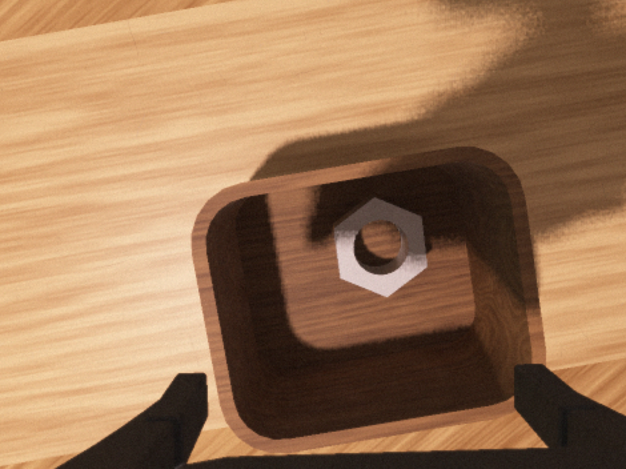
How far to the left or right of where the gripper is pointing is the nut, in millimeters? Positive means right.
+24
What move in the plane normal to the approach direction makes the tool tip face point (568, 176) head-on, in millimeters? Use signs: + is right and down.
[+109, -54]
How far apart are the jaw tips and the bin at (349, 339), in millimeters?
123
